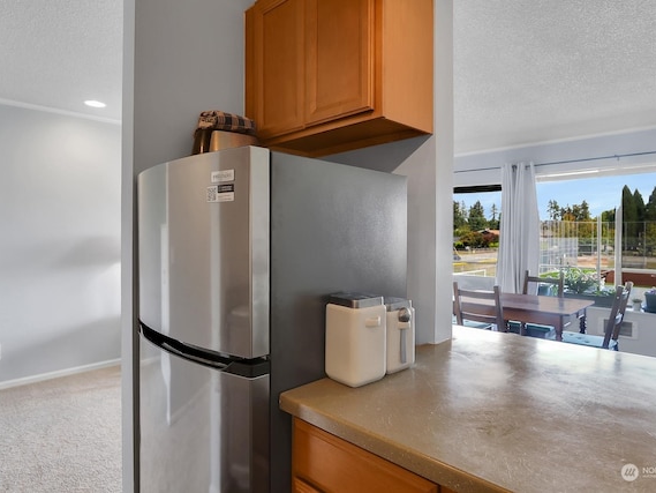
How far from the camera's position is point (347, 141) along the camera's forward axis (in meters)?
1.75

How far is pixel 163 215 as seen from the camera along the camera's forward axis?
4.18ft

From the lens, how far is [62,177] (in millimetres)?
3888

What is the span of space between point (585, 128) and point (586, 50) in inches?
79.6

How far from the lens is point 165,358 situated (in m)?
1.24

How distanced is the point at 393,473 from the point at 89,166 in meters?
4.23

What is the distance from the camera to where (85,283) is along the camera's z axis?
13.3 feet

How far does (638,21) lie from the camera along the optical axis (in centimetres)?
215

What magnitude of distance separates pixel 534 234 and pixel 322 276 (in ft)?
14.5

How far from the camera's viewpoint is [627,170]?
4.22 m

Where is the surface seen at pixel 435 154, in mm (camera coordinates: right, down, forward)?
(409, -351, 1547)

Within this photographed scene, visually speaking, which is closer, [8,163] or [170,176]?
[170,176]

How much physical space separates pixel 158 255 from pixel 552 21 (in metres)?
2.33

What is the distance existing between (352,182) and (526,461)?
0.86 metres

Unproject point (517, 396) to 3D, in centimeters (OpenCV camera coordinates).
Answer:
(49, 39, 104)

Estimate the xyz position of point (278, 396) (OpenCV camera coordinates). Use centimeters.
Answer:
(-13, 40, 108)

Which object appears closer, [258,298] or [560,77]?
[258,298]

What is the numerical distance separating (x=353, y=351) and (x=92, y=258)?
383 centimetres

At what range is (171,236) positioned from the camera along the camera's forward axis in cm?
123

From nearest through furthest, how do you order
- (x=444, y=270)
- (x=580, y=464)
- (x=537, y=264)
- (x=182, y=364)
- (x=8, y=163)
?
1. (x=580, y=464)
2. (x=182, y=364)
3. (x=444, y=270)
4. (x=8, y=163)
5. (x=537, y=264)

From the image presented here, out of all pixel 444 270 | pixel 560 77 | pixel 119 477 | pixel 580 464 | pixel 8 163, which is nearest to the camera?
pixel 580 464

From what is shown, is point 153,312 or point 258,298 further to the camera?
point 153,312

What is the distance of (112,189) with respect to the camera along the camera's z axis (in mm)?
4183
